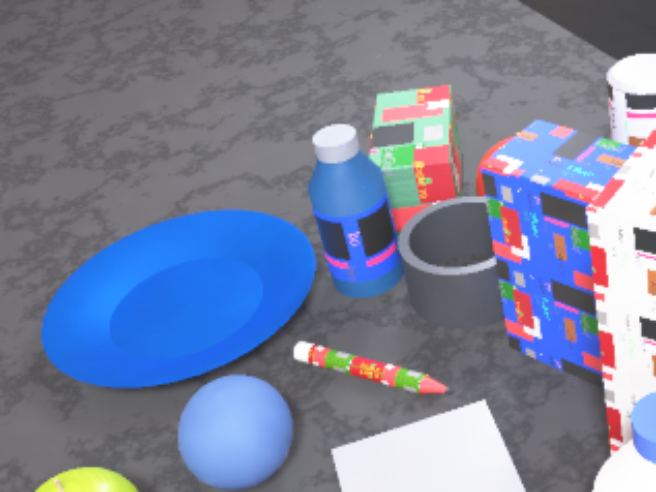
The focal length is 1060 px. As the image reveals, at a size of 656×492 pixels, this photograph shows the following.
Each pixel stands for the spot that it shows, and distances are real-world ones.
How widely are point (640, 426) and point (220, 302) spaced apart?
1.446 feet

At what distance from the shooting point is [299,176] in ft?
3.08

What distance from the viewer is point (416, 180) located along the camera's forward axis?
790 mm

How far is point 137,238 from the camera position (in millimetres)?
880

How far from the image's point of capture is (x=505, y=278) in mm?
664

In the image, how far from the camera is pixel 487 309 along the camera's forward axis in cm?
72.0

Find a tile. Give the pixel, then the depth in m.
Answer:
(429, 490), 0.620 m

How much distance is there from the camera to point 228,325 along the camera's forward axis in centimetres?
78.6

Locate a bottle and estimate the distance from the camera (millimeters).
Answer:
(352, 216), 741 millimeters

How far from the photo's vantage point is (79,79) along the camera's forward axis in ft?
3.94

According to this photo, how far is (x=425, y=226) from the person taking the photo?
768mm

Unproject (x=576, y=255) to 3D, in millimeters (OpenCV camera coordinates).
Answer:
(143, 6, 602)

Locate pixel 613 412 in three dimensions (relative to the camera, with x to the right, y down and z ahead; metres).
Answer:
(0.142, 0.084, 0.522)
